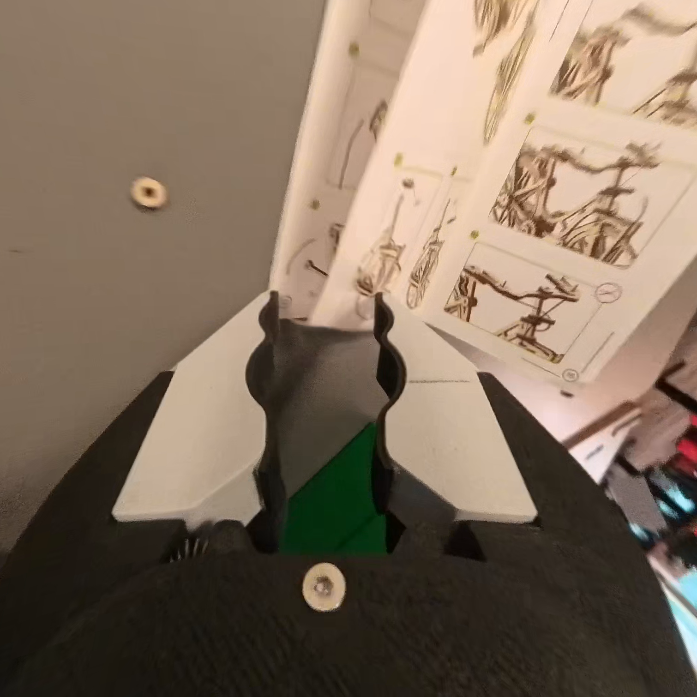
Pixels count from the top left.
When the point at 180,41 and the point at 647,25 are compared by distance to the camera, the closer is the point at 180,41.
Comparing the point at 605,455 with the point at 604,50, the nearer to the camera is the point at 604,50.
The distance from the point at 605,455 to the instruction booklet located at 556,174 is 0.585 m.
The instruction booklet located at 556,174 has a depth from the camera of 0.155 m.
